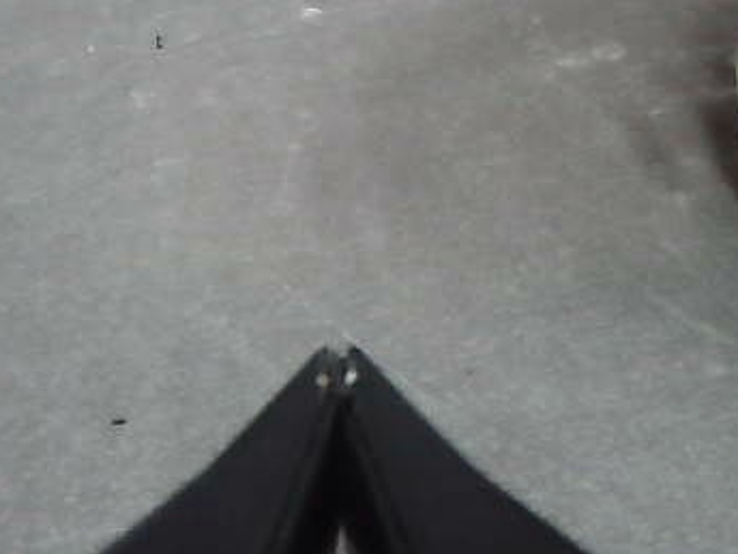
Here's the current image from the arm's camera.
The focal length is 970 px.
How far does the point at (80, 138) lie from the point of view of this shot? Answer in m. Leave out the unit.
0.400

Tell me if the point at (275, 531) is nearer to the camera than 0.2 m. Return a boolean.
true

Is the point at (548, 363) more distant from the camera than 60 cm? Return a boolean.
false

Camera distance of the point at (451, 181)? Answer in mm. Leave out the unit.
352

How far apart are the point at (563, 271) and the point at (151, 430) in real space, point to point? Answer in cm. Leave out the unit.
13.4

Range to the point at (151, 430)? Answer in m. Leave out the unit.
0.272

